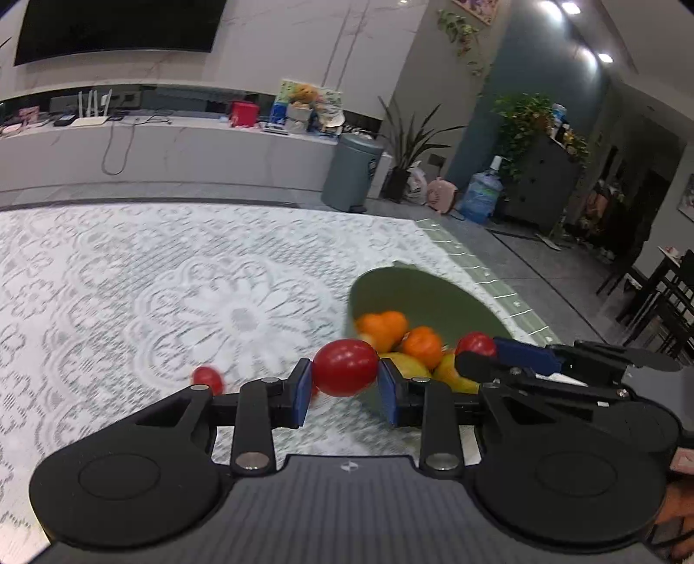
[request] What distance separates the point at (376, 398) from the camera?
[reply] Maybe 0.26 meters.
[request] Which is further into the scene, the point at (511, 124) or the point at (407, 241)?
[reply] That would be the point at (511, 124).
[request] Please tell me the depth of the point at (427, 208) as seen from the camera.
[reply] 2.27 meters.
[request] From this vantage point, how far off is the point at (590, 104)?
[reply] Looks like 2.54 meters.
